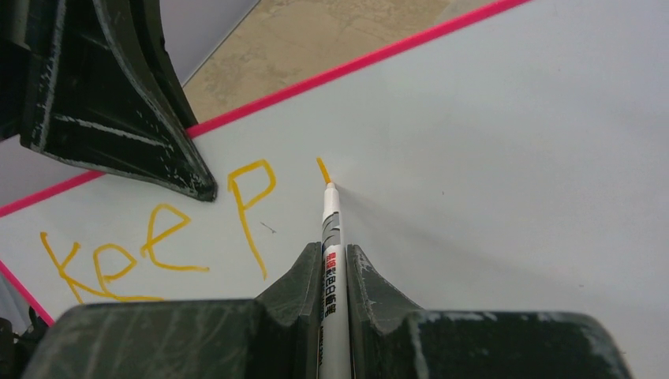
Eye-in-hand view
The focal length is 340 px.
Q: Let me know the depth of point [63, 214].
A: 205 millimeters
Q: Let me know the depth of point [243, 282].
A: 214 millimeters
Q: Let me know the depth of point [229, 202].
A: 196 millimeters
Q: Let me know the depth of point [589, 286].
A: 197 millimeters
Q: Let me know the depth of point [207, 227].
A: 202 millimeters
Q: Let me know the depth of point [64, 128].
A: 156 millimeters
